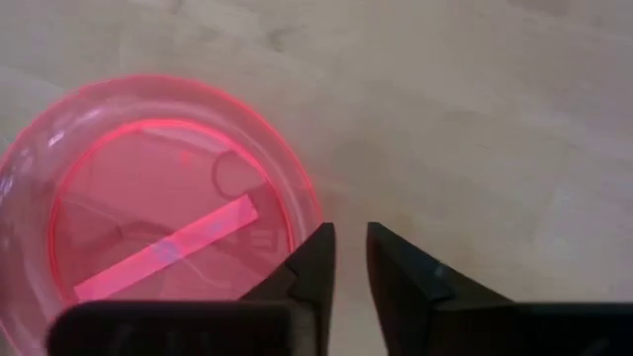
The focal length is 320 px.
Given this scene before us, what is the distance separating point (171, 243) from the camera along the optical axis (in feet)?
0.488

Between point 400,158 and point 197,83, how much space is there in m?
0.097

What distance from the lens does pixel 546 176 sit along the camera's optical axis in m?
0.134

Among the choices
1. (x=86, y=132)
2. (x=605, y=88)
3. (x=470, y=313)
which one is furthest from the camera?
(x=86, y=132)

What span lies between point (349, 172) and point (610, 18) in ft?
0.400

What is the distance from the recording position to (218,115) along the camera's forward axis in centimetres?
14.4

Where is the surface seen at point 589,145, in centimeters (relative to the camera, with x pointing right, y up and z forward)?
(11.4, 1.5, 13.2)

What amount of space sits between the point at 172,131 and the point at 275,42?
0.062 m

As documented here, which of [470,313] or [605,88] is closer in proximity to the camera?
[470,313]

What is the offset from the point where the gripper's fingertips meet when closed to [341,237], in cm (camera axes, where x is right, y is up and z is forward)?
(0.0, -0.7, 3.4)

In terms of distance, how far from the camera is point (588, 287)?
136 mm

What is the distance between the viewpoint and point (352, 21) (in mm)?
137

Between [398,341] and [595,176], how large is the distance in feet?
0.392

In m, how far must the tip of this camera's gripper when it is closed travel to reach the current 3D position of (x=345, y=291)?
0.048

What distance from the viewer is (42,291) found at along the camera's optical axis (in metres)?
0.156

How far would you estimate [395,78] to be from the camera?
137 mm

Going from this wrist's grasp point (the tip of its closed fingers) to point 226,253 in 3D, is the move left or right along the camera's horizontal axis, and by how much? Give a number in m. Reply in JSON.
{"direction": "left", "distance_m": 0.053}

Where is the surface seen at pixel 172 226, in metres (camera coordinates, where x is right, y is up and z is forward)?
(-0.068, -0.022, 0.148)

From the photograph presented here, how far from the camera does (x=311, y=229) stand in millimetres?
143

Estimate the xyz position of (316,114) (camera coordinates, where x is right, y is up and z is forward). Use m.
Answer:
(0.000, 0.029, 0.141)

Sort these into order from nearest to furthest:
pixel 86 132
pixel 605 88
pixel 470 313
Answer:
pixel 470 313 → pixel 605 88 → pixel 86 132

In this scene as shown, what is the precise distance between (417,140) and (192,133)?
101 millimetres

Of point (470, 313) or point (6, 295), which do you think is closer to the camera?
point (470, 313)

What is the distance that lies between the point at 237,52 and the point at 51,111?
0.313 ft

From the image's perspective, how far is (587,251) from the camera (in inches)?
5.31

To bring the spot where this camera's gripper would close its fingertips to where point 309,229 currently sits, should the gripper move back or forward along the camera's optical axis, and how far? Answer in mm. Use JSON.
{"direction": "forward", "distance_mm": 34}
